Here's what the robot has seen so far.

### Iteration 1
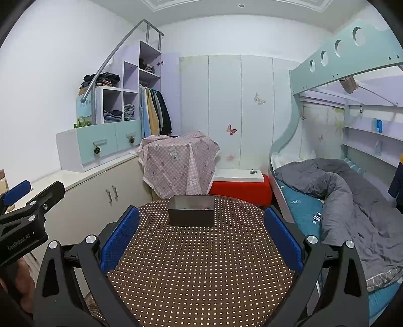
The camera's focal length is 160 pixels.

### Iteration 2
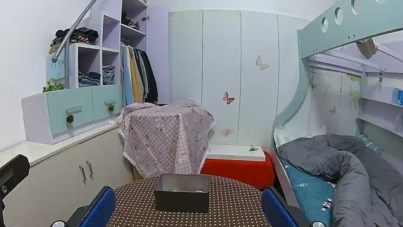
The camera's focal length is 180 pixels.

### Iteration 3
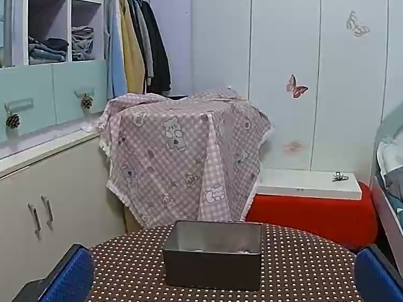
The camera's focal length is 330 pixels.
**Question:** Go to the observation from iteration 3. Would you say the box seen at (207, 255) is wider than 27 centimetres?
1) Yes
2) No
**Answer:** 2

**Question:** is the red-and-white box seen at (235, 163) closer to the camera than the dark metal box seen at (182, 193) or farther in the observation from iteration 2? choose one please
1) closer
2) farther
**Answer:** 2

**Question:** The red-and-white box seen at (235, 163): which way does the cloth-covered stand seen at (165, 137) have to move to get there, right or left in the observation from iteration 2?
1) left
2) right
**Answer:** 2

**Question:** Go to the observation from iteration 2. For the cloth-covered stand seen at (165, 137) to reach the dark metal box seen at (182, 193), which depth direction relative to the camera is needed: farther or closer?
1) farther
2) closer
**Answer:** 2

